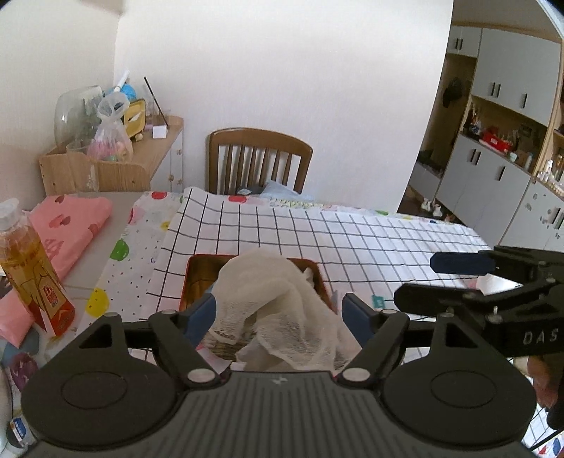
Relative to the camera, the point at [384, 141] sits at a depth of 127.2 cm.
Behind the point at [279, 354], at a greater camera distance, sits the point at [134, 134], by 55.6 cm.
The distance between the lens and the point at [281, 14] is 83.3 cm.
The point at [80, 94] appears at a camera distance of 48.8 cm.
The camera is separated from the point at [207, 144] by 113.9 cm.
